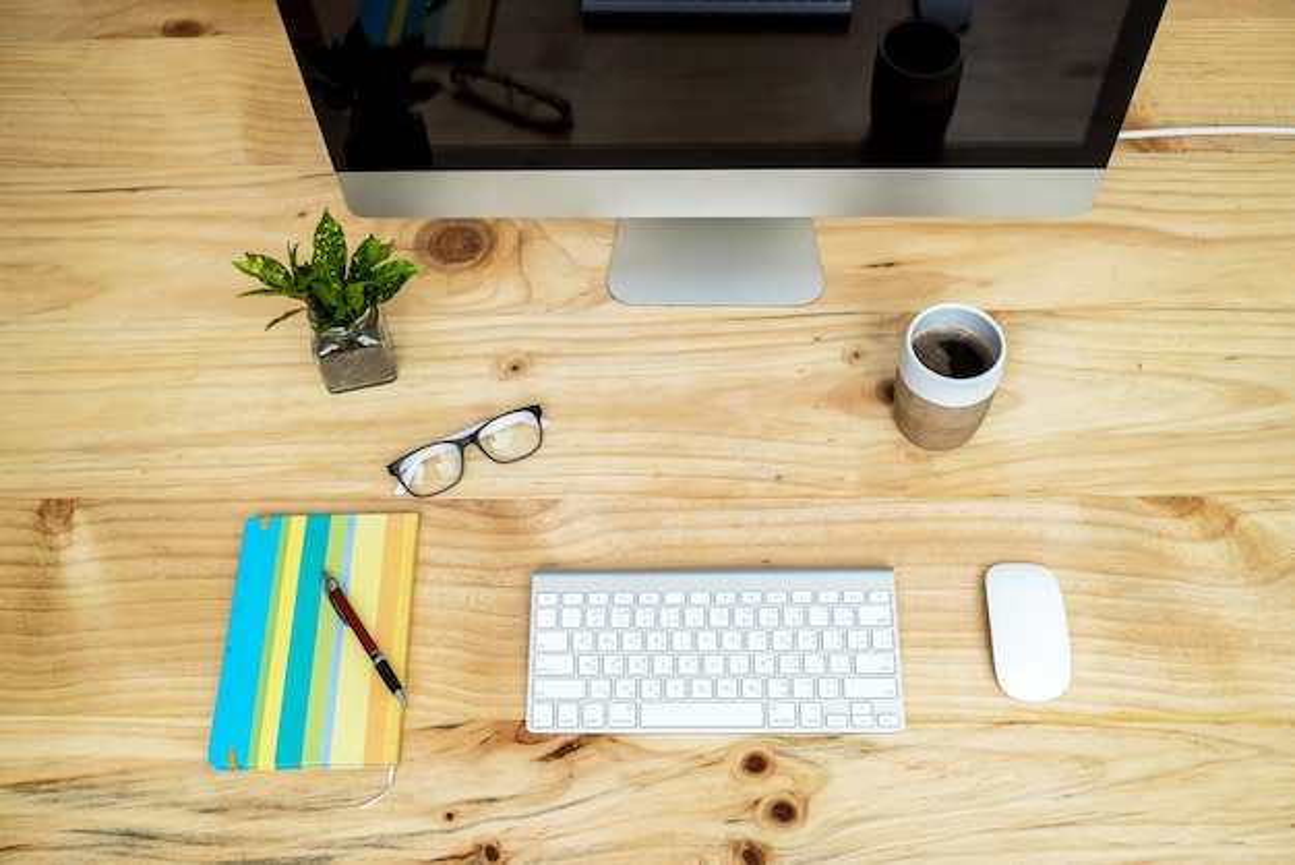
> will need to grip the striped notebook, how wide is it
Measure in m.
around 0.14 metres
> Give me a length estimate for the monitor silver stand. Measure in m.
around 0.18 metres
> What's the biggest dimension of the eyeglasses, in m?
around 0.13 metres
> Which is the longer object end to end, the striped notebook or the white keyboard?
the white keyboard
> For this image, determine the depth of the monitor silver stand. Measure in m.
around 1.55 metres
